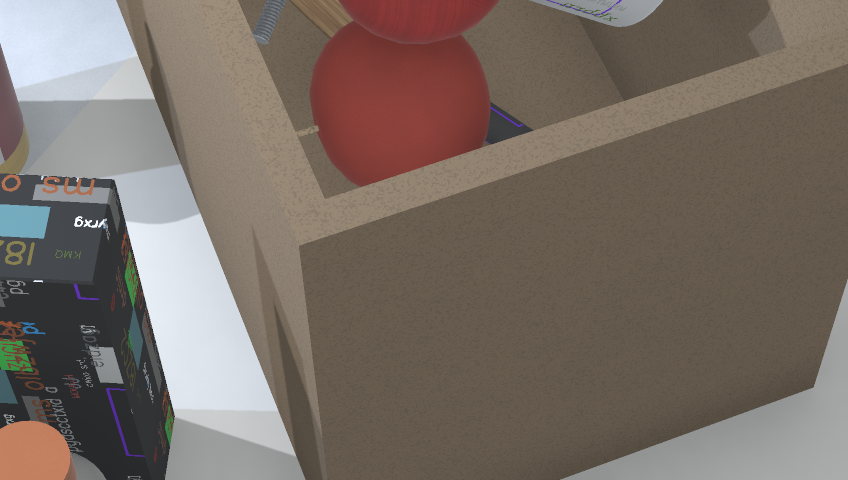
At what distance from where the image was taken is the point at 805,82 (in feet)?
1.961

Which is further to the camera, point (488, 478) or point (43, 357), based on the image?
point (488, 478)

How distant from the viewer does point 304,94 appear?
2.840ft

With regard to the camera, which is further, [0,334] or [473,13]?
[473,13]

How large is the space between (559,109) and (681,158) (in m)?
0.256

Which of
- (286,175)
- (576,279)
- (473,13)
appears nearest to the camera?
(286,175)

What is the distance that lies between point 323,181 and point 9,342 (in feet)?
0.698

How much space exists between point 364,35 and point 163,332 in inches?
5.89

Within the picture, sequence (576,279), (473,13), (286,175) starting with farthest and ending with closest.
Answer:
(473,13), (576,279), (286,175)

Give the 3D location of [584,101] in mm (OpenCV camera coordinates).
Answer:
(69, -60, 862)

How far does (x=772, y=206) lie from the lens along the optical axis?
0.653 metres

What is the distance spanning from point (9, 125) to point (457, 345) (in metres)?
0.266

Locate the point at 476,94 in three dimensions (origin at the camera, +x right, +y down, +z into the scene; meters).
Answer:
(0.020, -0.055, 0.760)

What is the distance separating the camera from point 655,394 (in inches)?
29.03

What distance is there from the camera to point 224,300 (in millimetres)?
813

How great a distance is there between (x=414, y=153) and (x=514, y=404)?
11.0 centimetres

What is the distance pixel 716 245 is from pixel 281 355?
15.9cm

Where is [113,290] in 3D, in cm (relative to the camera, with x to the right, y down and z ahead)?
(-10.2, 1.7, 65.3)

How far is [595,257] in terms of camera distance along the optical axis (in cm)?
63.6

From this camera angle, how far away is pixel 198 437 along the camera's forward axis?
0.780 metres

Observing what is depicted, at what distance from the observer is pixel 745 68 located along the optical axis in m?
0.598

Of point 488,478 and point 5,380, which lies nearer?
point 5,380

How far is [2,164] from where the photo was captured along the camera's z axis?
0.834 meters
